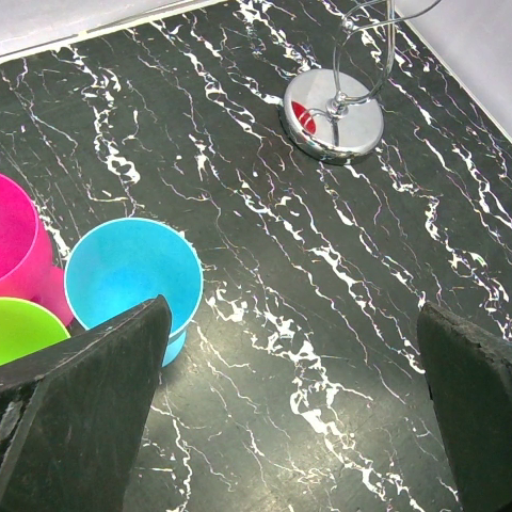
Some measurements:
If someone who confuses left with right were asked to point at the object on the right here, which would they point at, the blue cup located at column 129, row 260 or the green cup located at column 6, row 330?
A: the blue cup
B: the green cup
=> B: the green cup
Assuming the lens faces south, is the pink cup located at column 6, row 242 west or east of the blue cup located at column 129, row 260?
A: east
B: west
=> A: east
